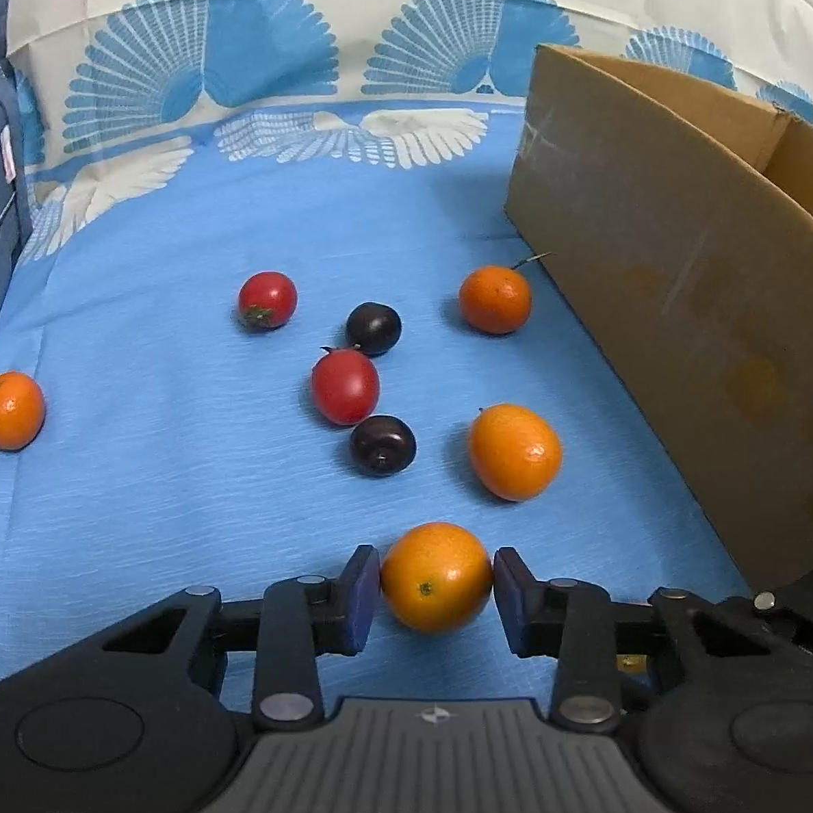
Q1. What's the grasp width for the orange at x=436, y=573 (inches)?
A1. Maybe 1.3 inches.

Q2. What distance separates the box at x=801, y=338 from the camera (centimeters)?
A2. Estimated at 15.1 centimeters.

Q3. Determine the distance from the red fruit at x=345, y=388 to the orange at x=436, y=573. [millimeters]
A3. roughly 105 millimeters

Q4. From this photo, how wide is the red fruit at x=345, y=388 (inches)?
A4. It's about 1.2 inches across.

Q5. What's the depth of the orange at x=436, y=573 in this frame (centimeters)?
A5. 14.1 centimeters.

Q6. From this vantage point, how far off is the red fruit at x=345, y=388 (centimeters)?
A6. Depth: 21.8 centimeters.

